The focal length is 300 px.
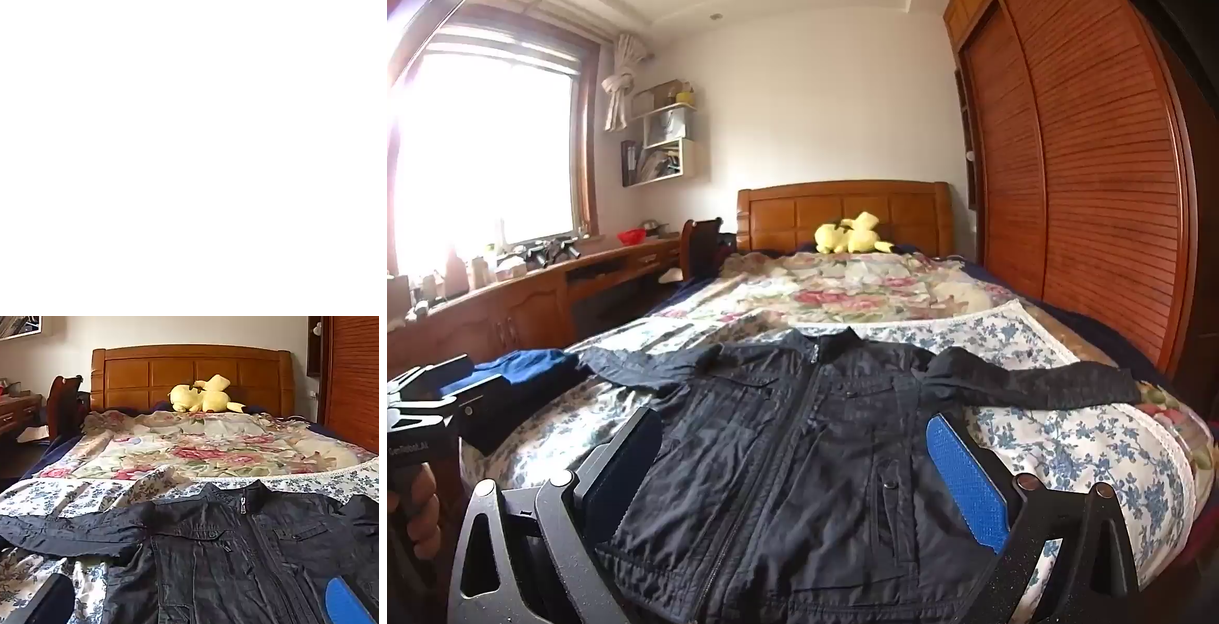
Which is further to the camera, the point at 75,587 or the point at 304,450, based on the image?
the point at 304,450

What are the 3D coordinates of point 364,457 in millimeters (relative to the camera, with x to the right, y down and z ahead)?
(648, -55, 983)

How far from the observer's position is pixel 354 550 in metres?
0.498

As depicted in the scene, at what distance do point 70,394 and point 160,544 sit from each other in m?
1.277

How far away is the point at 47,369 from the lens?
2014 millimetres

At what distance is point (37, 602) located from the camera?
0.270ft

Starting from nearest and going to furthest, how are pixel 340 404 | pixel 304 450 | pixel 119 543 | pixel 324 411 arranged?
pixel 119 543 < pixel 304 450 < pixel 340 404 < pixel 324 411

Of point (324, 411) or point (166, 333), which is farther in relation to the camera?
point (166, 333)

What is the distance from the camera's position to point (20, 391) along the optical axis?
2.017m

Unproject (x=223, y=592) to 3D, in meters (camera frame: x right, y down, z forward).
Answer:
(0.050, 0.182, 0.417)

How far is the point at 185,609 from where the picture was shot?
14.79 inches

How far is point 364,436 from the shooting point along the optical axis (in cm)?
139.6

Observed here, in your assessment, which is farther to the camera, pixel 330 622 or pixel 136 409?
pixel 136 409

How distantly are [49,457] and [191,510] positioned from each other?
2.530 ft

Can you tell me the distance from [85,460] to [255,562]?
33.37 inches

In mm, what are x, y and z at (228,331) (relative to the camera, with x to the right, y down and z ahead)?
(278, -1027, 2039)

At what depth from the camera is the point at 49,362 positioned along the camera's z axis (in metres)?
2.000

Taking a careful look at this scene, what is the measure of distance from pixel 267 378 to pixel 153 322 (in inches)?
36.44

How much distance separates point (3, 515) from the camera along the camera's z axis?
0.634 m

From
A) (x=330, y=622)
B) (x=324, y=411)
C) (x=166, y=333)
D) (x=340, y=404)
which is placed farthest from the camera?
(x=166, y=333)

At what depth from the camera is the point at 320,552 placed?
51.0 centimetres

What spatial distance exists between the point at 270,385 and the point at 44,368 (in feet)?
5.584

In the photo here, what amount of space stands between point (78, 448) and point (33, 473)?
32.2cm
